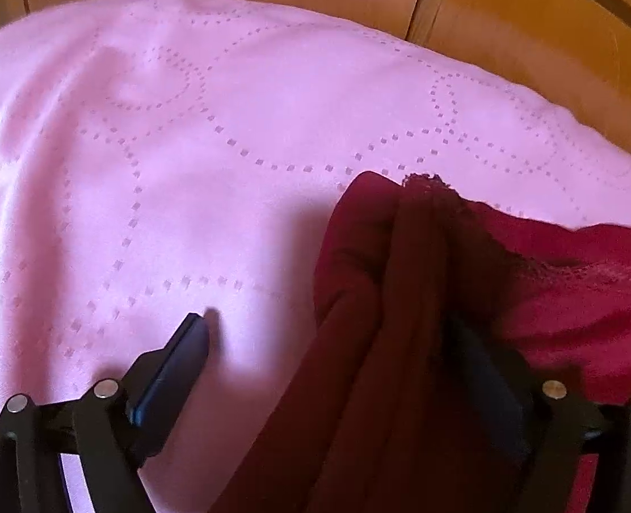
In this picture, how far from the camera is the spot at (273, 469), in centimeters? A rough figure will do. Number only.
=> 7
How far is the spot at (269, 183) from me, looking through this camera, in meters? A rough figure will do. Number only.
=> 0.15
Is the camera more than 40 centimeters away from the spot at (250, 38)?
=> No.
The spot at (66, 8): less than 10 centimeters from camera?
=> No.
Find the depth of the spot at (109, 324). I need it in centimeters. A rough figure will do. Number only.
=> 10
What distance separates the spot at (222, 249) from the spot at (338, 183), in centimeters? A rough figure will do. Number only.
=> 6
